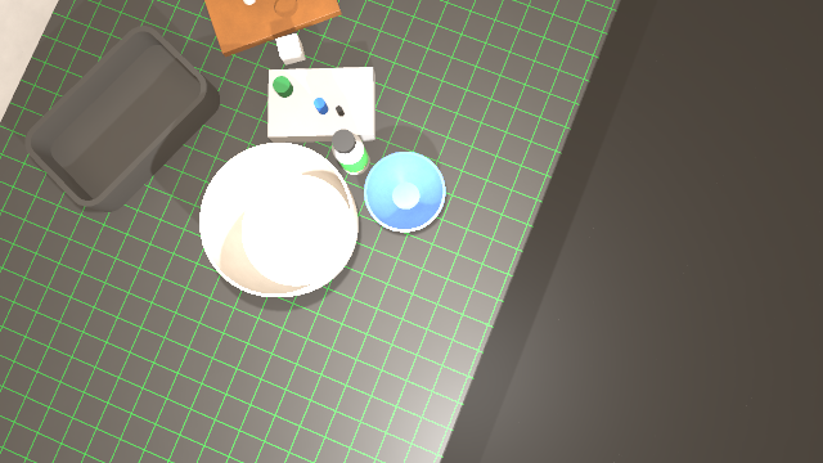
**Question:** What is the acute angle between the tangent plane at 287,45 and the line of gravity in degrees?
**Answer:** 89

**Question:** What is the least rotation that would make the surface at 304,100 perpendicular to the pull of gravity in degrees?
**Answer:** 0

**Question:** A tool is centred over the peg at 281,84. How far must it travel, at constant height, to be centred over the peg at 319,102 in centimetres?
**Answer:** 6

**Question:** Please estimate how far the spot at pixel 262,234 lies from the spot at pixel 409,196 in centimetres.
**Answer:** 22

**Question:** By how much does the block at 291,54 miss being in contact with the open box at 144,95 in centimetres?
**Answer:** 11

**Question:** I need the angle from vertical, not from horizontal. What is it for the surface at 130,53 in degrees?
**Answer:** 1

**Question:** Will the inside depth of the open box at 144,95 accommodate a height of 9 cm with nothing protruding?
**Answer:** no

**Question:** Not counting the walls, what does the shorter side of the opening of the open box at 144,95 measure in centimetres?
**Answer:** 14

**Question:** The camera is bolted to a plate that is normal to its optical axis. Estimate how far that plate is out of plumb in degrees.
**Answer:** 83

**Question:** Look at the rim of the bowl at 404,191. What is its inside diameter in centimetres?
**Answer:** 11

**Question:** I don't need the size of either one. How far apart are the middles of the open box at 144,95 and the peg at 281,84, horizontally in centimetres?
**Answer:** 24

